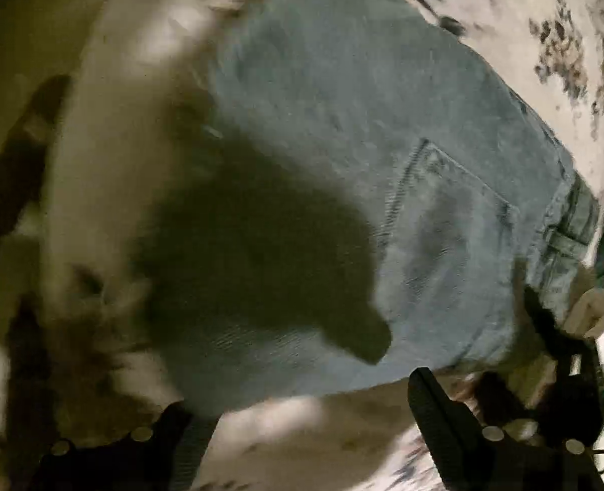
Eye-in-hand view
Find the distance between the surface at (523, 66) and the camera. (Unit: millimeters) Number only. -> 247
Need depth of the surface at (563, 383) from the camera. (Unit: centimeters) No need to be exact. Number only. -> 19
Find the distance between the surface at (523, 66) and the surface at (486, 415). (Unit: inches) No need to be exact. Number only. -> 15
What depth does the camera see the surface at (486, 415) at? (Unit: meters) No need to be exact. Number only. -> 0.21
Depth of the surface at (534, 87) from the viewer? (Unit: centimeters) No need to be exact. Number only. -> 27
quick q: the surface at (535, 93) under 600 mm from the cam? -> Yes.
